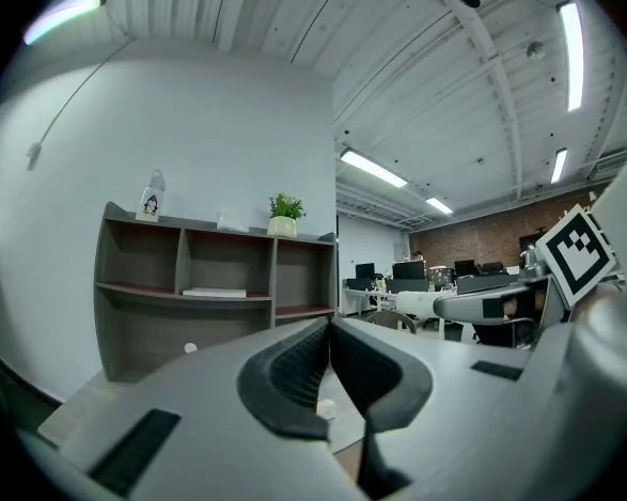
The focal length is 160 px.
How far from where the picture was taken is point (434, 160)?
74.76 inches

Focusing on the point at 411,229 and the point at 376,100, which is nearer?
the point at 376,100

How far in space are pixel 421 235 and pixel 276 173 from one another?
5047 millimetres

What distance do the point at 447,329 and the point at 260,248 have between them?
2.583 meters

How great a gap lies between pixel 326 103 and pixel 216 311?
147.0cm

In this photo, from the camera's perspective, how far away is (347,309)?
3.573 meters

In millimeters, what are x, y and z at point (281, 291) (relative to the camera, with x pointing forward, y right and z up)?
(651, -132, -167)

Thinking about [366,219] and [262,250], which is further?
[366,219]

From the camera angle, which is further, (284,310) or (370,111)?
(370,111)

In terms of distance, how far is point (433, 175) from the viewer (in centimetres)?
225.6

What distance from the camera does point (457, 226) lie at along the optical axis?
339.9 centimetres

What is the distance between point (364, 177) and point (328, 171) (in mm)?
2063

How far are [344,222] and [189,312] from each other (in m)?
3.748

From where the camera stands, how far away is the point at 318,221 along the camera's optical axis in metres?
0.777

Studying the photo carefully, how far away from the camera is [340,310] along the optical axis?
349.5 cm

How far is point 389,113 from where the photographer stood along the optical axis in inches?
51.60

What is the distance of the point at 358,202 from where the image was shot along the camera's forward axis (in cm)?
353.3

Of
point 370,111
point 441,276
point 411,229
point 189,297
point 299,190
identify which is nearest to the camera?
point 189,297

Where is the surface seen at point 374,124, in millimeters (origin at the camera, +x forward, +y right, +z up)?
(1494, 696, 1473)

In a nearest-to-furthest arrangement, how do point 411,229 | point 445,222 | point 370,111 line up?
point 370,111 → point 445,222 → point 411,229

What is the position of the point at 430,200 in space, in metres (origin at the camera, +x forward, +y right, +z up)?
(2.537, 2.229, 0.943)

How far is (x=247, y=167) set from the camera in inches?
25.21

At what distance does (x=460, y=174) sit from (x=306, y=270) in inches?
129.49
